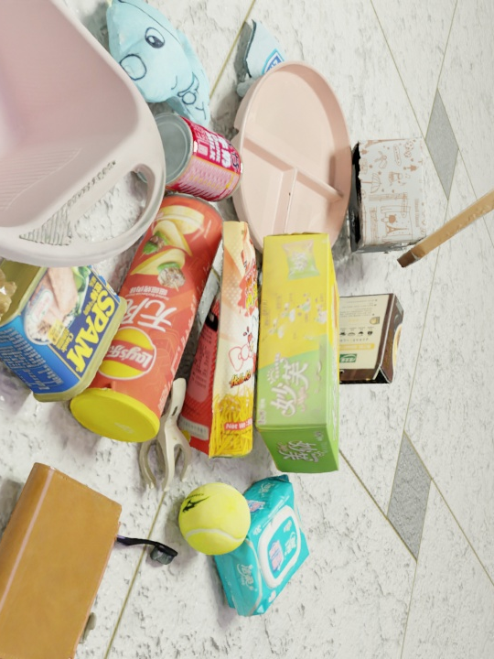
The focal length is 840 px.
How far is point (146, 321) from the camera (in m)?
0.671
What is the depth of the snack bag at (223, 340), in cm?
76.0
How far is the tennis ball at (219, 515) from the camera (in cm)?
77.2
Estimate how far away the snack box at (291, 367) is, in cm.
86.8
